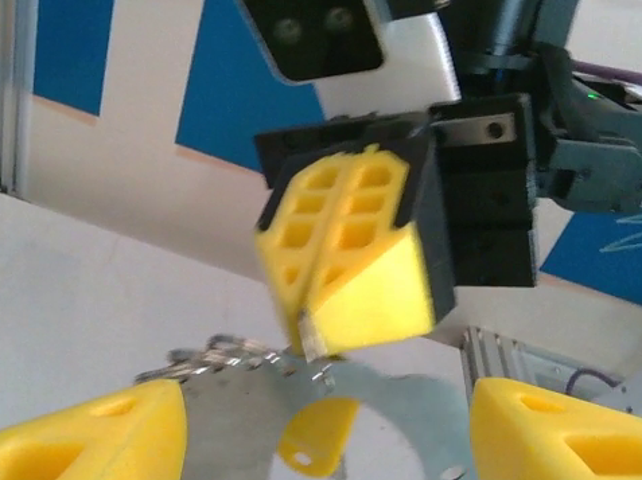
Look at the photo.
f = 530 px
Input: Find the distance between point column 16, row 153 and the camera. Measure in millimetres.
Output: 747
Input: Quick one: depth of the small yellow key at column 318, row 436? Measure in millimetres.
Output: 143
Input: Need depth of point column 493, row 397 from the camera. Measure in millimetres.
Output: 84
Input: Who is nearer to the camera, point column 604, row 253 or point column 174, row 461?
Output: point column 174, row 461
